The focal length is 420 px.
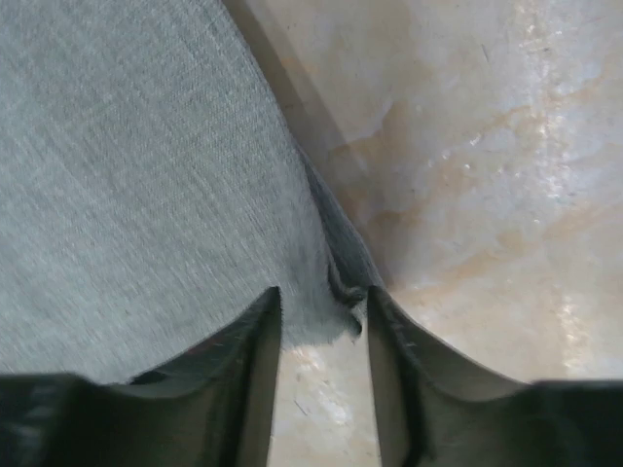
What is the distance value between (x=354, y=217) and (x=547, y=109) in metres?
0.067

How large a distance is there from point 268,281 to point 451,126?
0.289 ft

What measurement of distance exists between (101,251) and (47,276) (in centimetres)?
3.8

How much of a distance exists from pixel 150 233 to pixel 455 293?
0.391 ft

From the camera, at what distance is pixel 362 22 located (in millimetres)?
115

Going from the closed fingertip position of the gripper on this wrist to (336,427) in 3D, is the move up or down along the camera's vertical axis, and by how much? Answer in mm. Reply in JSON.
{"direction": "down", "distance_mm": 76}

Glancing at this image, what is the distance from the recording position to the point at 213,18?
12.2 centimetres

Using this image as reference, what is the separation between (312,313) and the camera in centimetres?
16.7

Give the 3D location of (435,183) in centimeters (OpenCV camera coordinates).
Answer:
(4.0, -1.6, 13.3)

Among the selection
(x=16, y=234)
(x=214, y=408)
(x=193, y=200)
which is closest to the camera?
(x=214, y=408)

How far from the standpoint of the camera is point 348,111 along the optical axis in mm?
128

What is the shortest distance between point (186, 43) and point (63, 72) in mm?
47

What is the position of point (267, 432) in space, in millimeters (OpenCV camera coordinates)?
(-12, 53, 112)

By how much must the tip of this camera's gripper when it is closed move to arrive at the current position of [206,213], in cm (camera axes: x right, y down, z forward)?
(-4.3, -2.9, 0.9)

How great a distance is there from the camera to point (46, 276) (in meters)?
0.195

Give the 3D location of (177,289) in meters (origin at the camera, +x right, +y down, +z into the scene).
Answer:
(-0.056, 0.023, 0.179)

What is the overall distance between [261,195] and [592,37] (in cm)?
10.7

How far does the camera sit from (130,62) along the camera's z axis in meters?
0.135

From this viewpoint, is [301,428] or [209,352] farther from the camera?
[301,428]

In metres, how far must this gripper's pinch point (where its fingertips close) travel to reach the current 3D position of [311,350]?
0.047

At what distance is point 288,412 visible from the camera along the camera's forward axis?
0.212 meters

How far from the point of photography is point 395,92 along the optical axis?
122mm

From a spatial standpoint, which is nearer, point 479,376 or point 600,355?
point 479,376

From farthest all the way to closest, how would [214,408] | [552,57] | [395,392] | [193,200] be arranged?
[193,200], [552,57], [395,392], [214,408]

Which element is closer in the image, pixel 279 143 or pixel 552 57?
pixel 552 57

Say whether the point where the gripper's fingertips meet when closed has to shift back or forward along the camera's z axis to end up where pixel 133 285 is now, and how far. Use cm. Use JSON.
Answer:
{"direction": "forward", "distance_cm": 3.6}

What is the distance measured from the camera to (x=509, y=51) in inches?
4.31
